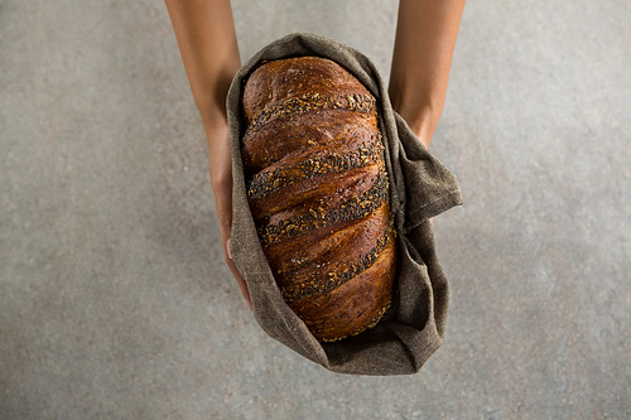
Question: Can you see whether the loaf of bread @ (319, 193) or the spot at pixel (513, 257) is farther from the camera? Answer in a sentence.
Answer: The spot at pixel (513, 257) lies farther out.

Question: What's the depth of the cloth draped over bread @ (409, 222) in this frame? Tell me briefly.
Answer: Estimated at 23.2 inches.

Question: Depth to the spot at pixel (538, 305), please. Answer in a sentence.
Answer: I'd estimate 32.6 inches.

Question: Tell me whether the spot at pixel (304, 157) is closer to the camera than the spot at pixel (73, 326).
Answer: Yes

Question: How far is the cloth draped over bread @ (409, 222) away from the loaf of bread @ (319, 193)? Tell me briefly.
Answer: 4.4 inches

